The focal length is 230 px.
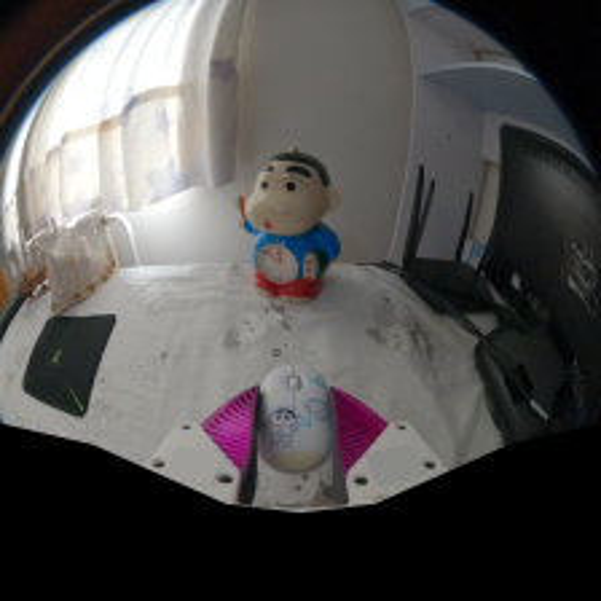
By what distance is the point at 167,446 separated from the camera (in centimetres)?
7.1

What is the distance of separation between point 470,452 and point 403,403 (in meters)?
0.120

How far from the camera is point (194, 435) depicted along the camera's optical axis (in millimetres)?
84

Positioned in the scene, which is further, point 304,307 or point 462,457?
point 304,307

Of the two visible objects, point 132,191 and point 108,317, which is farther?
point 132,191

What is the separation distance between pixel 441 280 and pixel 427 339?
14.4 cm

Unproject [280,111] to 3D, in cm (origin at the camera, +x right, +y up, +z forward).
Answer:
(-5.2, 48.4, 45.5)

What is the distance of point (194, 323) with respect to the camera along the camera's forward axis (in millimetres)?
320

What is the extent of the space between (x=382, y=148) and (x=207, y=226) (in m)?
0.548

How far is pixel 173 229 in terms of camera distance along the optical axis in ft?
2.073

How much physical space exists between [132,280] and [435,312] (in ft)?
1.967

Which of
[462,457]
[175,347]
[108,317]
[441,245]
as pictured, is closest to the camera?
[462,457]

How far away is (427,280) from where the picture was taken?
39.0cm

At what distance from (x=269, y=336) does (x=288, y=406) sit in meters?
0.194

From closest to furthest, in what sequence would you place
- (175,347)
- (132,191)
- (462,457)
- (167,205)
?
(462,457) < (175,347) < (132,191) < (167,205)

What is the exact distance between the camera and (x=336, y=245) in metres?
0.336

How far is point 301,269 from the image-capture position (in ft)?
1.090

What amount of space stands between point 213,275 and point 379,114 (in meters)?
0.581

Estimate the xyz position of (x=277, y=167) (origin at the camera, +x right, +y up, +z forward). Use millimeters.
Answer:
(-29, 165, 260)

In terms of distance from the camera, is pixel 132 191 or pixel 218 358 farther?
pixel 132 191

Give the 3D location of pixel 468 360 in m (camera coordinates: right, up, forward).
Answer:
(0.259, -0.095, 0.285)

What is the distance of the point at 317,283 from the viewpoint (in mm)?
370

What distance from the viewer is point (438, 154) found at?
465 mm
